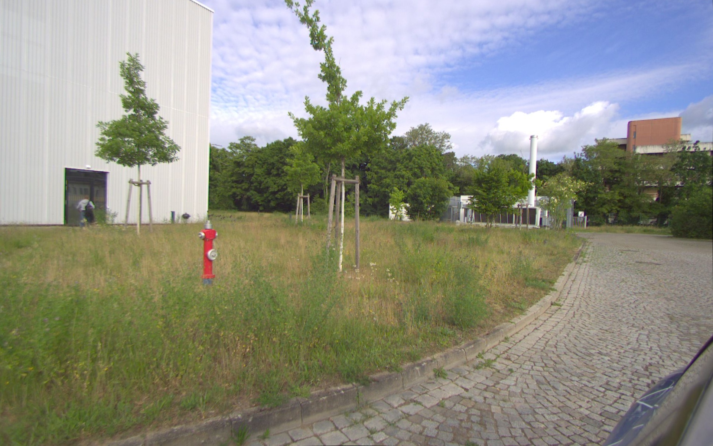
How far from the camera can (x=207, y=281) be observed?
21.1 ft

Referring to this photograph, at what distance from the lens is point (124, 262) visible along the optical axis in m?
7.35

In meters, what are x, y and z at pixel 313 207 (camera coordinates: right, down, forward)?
(-7.50, -2.15, 71.89)

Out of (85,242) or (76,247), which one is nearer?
(76,247)

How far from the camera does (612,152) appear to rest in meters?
61.6

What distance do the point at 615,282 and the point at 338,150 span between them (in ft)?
23.8

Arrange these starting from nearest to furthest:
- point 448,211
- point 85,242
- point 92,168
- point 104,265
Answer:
point 104,265 < point 85,242 < point 92,168 < point 448,211

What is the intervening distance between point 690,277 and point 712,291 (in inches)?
85.5

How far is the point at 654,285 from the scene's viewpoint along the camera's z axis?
842cm

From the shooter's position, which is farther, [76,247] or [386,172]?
[386,172]

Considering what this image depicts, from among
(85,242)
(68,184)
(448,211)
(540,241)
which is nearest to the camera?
(85,242)

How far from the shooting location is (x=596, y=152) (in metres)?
62.3

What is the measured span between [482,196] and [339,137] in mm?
15465

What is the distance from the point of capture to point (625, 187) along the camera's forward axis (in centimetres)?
5722

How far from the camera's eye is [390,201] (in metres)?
29.8

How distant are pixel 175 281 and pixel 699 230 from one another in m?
42.2

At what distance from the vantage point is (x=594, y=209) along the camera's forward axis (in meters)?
61.5

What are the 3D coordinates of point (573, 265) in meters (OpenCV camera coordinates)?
(6.49, 1.33, 10.80)

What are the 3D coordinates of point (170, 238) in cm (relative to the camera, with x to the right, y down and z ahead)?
(-519, 55, 1056)

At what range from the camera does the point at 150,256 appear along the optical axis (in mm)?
8724

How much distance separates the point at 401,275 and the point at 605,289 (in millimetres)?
4533

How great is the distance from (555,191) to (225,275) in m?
24.0

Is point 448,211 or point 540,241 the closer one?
point 540,241
